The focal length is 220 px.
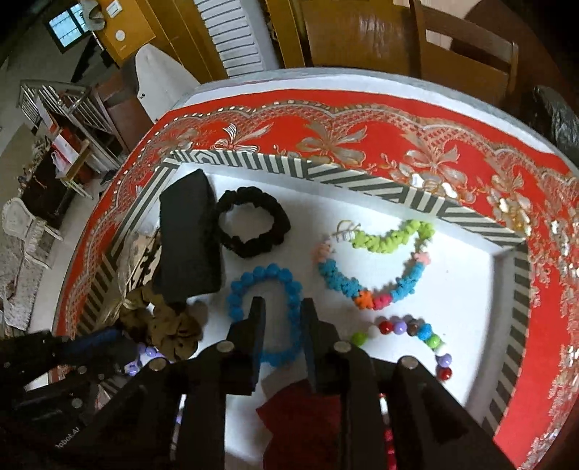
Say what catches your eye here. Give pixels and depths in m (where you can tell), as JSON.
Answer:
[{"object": "red fabric bow", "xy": [300, 415], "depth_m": 0.094}, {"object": "multicoloured cluster-bead necklace", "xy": [380, 267]}, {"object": "white tray", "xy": [470, 260]}]

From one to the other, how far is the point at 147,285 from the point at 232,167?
0.126 meters

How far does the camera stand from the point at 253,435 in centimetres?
11.0

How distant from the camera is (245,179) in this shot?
0.196 metres

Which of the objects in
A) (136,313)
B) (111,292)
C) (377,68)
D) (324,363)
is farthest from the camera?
(377,68)

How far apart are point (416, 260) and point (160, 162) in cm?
31.8

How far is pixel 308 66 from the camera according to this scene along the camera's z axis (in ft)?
2.113

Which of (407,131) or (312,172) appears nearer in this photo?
(312,172)

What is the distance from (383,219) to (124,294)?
21.5 centimetres

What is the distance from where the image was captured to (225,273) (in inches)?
6.45

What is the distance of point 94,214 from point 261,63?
84.9cm

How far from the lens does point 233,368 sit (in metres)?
0.073

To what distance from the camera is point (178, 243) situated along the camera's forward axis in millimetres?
152

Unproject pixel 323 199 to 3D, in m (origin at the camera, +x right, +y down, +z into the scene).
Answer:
(0.035, -0.038, 0.170)

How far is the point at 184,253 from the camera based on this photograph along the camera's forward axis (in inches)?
5.82

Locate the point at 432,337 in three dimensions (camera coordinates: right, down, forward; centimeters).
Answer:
(9.6, 5.7, 10.7)

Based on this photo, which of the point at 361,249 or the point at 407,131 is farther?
the point at 407,131

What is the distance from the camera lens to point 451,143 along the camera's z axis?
0.558 ft
